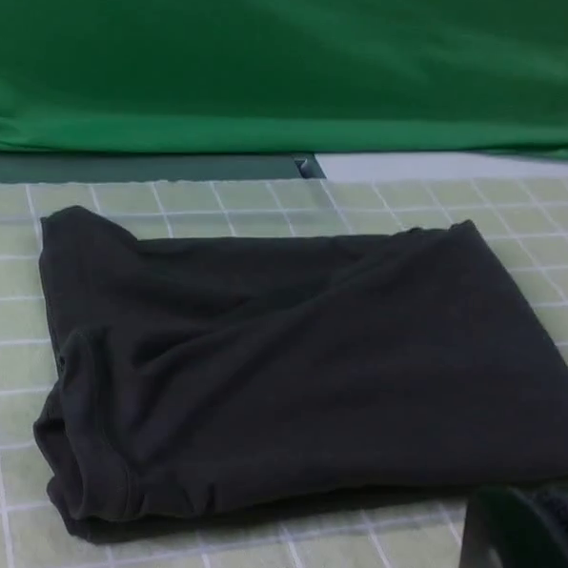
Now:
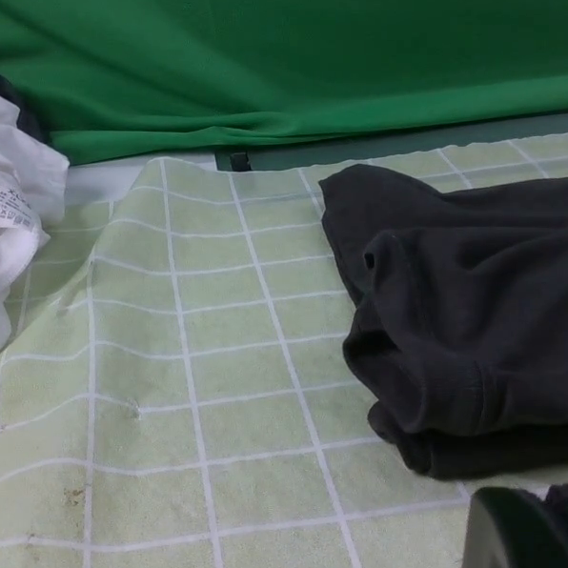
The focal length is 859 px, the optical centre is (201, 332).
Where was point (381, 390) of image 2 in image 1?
[59, 468]
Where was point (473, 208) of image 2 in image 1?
[166, 266]
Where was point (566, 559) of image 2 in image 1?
on the gripper
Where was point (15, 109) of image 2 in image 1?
out of view
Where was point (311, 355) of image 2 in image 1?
[11, 411]
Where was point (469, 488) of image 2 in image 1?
[114, 552]
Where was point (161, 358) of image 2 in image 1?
out of view
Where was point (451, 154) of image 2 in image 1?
[161, 191]
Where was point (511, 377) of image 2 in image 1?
[151, 481]
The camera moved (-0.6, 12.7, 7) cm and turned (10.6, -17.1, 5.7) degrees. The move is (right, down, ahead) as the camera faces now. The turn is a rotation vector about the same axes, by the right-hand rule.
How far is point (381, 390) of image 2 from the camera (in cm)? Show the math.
In image 1: (59, 468)
Lens distortion: small
With the camera's turn undone = (59, 468) rotated by (-10.6, 17.1, -5.7) degrees = (340, 639)
Parallax in y = 639 − 390 = 249 px
Pixels from centre = 639 − 332 = 307 px
Depth = (focal length × move down − pixels from centre × move ahead) / parallax = (859 × 12.7 − 307 × 7) / 249 = (10909.3 − 2149) / 249 = 8760.3 / 249 = 35.2 cm
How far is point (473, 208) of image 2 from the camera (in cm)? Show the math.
In image 1: (166, 266)
Lens distortion: small
With the camera's turn undone = (166, 266) rotated by (-10.6, 17.1, -5.7) degrees = (429, 418)
Parallax in y = 418 − 208 = 210 px
Pixels from centre = 418 − 332 = 86 px
Depth = (focal length × move down − pixels from centre × move ahead) / parallax = (859 × 12.7 − 86 × 7) / 210 = (10909.3 − 602) / 210 = 10307.3 / 210 = 49.1 cm
